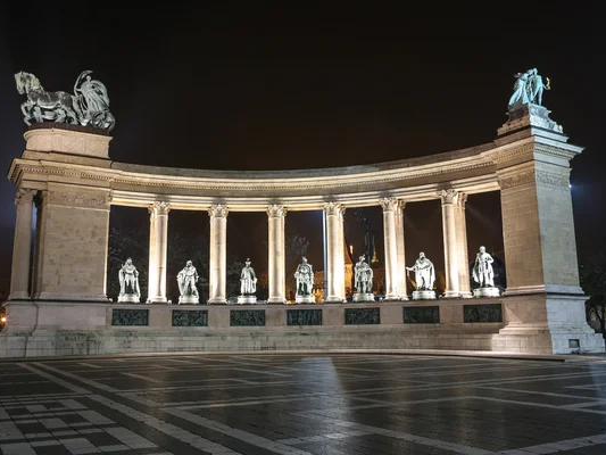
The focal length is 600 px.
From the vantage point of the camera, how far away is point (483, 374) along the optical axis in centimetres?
2430

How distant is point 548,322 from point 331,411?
29.1 m

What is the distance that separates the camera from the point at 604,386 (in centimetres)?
1975

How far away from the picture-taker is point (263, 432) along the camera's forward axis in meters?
11.8

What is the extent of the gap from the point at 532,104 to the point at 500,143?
12.0 ft

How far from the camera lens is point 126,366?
31.0m

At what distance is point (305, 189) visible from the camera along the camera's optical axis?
177 feet

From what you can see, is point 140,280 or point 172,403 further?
point 140,280

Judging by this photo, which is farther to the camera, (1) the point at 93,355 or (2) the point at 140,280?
(2) the point at 140,280

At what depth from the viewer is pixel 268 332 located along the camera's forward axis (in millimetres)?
49816

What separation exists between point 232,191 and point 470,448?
4511 cm

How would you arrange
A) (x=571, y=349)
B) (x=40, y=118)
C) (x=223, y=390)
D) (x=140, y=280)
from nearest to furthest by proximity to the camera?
1. (x=223, y=390)
2. (x=571, y=349)
3. (x=40, y=118)
4. (x=140, y=280)

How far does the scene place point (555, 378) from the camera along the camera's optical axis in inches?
898

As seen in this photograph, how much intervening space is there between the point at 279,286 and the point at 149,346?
1217cm

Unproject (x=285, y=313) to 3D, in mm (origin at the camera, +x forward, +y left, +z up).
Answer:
(50862, 1453, -7306)

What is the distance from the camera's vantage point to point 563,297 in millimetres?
40373

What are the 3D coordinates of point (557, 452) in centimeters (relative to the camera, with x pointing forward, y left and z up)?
(978, -415, -366)

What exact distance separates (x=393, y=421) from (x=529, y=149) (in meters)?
33.3

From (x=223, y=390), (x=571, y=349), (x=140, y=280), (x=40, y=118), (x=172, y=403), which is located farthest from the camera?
(x=140, y=280)

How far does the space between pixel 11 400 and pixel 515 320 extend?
33.3 metres

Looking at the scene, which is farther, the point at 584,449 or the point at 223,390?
the point at 223,390

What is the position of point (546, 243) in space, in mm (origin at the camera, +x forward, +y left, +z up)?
(41052, -16631, -1129)

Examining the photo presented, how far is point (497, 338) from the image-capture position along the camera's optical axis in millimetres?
41142
